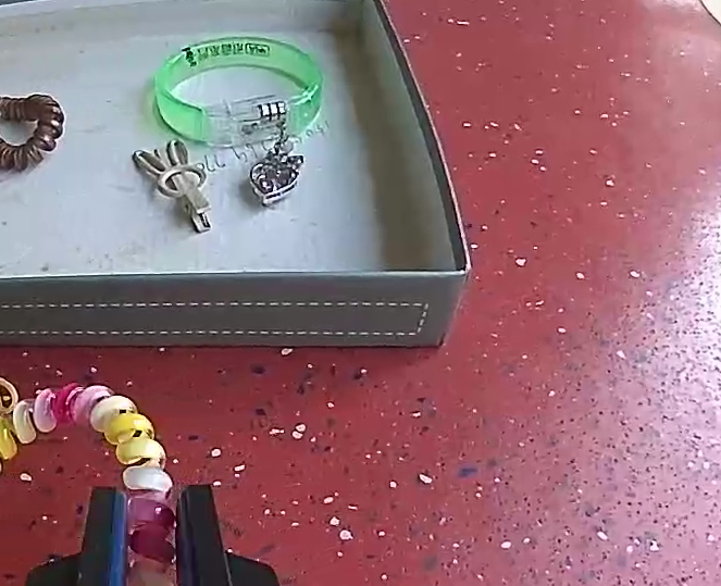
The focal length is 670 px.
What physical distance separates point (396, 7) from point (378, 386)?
26.6cm

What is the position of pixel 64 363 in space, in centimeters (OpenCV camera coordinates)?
(-9.6, 2.3, 20.3)

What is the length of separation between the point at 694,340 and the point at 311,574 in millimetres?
174

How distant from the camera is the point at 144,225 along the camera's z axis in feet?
0.789

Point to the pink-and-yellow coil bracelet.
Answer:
(45, 423)

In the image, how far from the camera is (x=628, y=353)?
0.236 meters

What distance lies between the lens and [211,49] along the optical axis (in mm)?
306

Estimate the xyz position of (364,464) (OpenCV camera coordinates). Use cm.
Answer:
(0.3, 5.0, 19.5)

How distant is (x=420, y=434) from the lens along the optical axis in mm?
204

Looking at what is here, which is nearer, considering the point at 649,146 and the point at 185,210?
the point at 185,210

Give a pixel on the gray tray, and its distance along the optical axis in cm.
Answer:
[53,318], 19.3 cm

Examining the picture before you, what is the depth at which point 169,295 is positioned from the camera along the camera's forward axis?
190mm

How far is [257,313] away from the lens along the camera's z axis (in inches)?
7.91

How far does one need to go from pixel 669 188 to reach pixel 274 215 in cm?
19.6

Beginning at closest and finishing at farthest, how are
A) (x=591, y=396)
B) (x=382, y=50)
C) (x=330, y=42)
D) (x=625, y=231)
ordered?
(x=591, y=396), (x=625, y=231), (x=382, y=50), (x=330, y=42)

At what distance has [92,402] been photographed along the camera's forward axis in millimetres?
131

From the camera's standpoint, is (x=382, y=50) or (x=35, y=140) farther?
(x=382, y=50)

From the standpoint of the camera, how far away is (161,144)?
27.1 centimetres

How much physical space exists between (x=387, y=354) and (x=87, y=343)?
0.100 m
